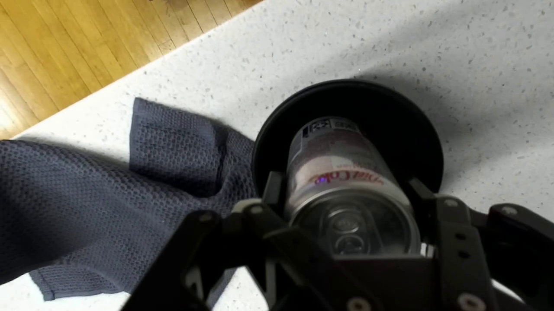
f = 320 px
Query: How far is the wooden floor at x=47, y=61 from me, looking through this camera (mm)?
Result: 1111 millimetres
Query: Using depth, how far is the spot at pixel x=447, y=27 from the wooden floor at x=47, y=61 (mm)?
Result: 1313 millimetres
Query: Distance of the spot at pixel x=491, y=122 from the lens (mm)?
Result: 233 millimetres
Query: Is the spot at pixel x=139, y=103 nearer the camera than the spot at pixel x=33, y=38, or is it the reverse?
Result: the spot at pixel x=139, y=103
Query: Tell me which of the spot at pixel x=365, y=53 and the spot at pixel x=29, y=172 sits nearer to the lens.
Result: the spot at pixel x=365, y=53
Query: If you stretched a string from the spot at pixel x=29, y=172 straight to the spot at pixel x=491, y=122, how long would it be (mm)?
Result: 384 millimetres
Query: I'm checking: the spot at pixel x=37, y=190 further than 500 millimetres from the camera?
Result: no
